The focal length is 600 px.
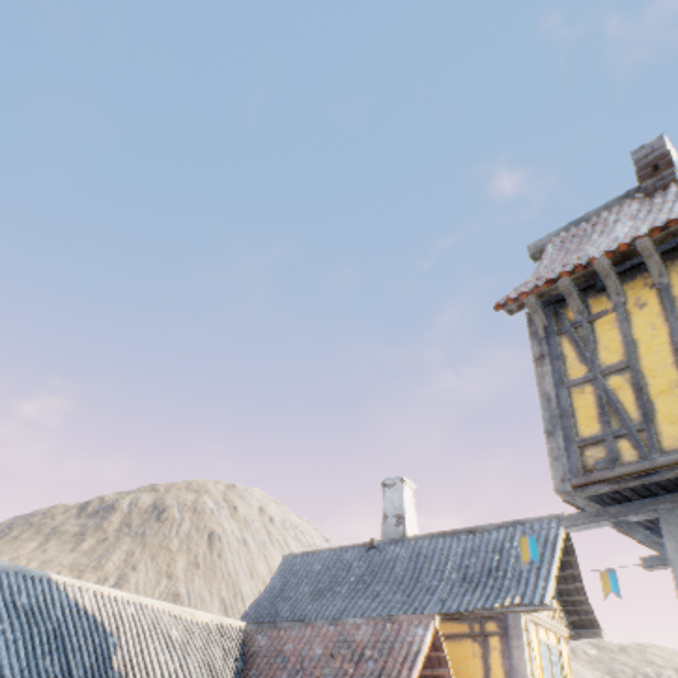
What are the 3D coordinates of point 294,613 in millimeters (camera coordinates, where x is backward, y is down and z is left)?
(-18123, 8930, 1444)

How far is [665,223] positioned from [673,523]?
377 cm

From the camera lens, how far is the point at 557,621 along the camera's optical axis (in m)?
17.2

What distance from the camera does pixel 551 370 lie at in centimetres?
912

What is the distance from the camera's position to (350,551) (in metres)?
20.7

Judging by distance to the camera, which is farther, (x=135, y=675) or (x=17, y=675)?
(x=135, y=675)

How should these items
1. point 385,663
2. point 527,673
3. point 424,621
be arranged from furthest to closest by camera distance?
point 527,673 > point 424,621 > point 385,663

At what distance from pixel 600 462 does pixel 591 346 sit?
169 cm

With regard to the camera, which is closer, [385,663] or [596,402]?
[596,402]

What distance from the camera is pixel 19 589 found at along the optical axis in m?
10.1

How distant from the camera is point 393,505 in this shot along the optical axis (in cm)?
2115

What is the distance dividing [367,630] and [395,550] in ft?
21.7

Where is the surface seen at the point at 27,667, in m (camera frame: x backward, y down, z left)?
(-8.60, 5.50, 5.22)

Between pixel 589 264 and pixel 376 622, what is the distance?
8.92 m

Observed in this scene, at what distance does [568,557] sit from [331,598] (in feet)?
23.4

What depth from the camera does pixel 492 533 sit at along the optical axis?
18.4 metres

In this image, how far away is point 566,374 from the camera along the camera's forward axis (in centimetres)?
898

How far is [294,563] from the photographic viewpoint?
21.6m

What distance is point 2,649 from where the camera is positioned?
8.52 m

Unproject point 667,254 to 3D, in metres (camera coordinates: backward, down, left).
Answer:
(-8.86, -0.95, -4.17)

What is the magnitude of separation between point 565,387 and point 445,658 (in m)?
7.43

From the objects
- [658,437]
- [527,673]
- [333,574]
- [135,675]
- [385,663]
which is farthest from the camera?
[333,574]

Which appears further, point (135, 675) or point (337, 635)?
point (337, 635)
